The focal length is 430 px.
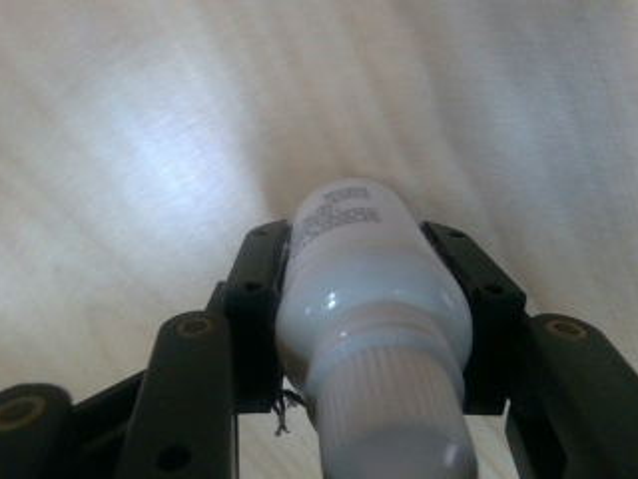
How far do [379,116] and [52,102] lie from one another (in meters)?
0.082

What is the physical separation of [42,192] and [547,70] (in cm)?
13.4

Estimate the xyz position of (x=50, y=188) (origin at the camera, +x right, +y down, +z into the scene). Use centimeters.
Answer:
(-7.2, -1.4, 11.4)

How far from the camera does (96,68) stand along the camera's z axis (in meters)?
0.104

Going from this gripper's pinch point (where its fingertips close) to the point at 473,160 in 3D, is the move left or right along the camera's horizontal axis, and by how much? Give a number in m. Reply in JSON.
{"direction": "right", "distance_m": 0.034}

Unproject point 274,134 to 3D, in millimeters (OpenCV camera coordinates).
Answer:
(-12, -27, 111)

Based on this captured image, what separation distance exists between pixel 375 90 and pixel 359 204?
4.0 cm

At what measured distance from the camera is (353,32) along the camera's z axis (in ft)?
0.338

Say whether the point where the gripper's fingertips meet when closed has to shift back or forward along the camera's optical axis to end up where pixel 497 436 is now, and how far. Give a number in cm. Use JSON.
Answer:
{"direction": "forward", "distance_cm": 3.5}

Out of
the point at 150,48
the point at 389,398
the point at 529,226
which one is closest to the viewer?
the point at 389,398

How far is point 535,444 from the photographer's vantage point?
0.067 m

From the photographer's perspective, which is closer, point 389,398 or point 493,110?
point 389,398

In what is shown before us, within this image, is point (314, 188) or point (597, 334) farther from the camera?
point (314, 188)

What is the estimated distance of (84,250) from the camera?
120 millimetres

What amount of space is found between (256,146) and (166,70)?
0.028 meters

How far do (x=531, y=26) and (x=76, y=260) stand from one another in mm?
134

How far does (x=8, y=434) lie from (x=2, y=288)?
91 millimetres

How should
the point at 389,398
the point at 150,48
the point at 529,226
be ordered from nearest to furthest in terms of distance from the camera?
1. the point at 389,398
2. the point at 150,48
3. the point at 529,226

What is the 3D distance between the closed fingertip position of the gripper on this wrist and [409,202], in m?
0.025

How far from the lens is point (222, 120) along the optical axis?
0.109 m

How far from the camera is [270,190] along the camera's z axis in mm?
116

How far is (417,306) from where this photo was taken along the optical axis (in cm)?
6.8

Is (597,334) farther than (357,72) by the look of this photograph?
No

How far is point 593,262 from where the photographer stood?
128 millimetres

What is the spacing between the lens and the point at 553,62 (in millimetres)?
108

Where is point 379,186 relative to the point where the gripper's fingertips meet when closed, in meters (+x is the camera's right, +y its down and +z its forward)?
(0.009, -0.020, -0.001)

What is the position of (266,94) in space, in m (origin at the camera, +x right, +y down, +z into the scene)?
(-0.013, -0.036, 0.107)
